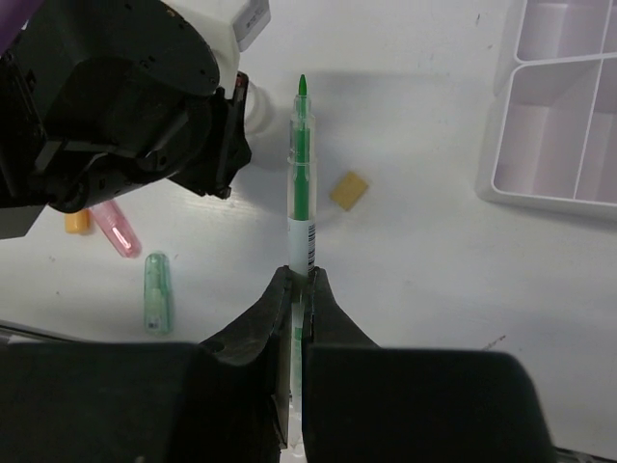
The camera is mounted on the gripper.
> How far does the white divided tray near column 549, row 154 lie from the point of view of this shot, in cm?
Approximately 31.0 centimetres.
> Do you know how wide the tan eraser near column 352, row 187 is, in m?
Approximately 0.032 metres.
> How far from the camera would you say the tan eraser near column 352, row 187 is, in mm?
Approximately 358 millimetres.
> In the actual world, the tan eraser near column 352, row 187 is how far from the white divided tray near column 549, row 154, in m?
Approximately 0.168 metres.
